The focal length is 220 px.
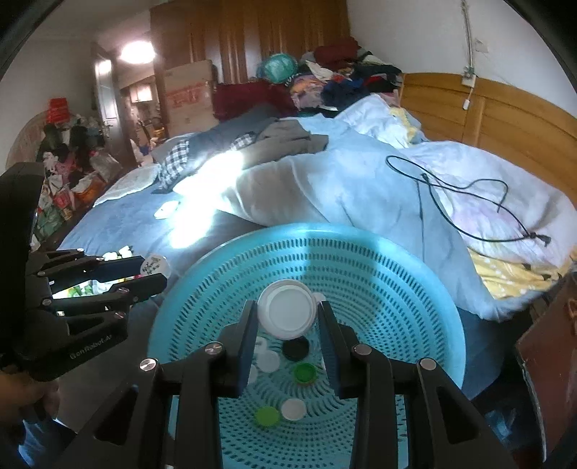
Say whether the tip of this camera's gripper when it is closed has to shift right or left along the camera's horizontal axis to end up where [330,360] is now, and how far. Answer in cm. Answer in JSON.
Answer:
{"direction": "right", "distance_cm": 1.8}

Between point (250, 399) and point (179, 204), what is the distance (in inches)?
26.58

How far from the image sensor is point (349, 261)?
34.6 cm

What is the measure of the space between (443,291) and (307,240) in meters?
0.218

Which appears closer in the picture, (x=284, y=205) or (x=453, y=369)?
(x=453, y=369)

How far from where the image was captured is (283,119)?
100.8cm

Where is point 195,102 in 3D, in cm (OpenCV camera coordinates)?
(-69.8, -116.4, 139.1)

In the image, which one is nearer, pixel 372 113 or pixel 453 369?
pixel 453 369

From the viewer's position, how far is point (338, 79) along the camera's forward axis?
1.257 m

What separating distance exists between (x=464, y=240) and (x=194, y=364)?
464 mm

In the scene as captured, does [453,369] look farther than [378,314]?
No

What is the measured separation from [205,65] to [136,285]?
1.951 m

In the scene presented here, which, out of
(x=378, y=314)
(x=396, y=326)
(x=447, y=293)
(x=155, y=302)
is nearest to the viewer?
(x=447, y=293)

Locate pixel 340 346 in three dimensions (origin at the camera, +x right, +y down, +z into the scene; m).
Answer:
(0.023, 0.039, 0.081)

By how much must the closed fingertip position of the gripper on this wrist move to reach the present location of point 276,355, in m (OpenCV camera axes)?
(-0.011, 0.113, 0.158)

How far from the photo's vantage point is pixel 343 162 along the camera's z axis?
0.591 metres

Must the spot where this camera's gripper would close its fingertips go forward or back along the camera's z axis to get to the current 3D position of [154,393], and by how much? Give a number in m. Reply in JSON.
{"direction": "back", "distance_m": 0.078}

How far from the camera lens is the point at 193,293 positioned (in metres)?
0.282

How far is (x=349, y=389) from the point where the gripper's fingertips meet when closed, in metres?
0.071

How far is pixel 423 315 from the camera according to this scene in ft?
0.776

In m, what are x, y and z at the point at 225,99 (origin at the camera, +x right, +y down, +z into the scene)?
(-0.440, -1.148, 1.384)

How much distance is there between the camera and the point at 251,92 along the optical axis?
4.531 feet

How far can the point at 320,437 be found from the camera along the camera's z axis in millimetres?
196

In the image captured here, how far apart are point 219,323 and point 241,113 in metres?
1.567

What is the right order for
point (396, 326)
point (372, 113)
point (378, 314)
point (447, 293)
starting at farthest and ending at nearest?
point (372, 113), point (378, 314), point (396, 326), point (447, 293)

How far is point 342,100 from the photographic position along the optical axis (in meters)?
1.199

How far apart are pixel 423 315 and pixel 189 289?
0.313 meters
